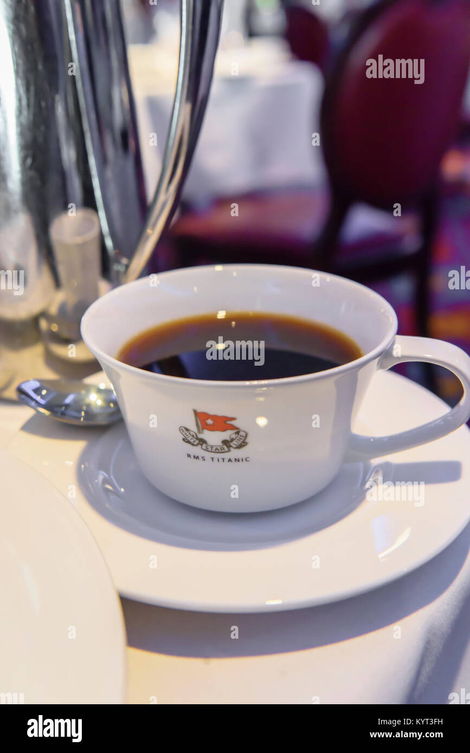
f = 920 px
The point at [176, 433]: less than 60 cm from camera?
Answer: yep
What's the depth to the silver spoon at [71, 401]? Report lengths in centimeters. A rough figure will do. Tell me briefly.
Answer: Maybe 33 cm.
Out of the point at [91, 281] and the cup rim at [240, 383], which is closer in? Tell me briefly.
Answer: The cup rim at [240, 383] is nearer the lens.
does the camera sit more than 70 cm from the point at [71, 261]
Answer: nope
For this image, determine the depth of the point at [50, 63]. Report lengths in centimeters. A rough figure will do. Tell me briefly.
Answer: The point at [50, 63] sits about 32 cm away.
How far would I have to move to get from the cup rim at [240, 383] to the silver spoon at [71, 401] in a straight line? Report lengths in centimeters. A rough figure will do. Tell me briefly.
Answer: My estimate is 9 cm.
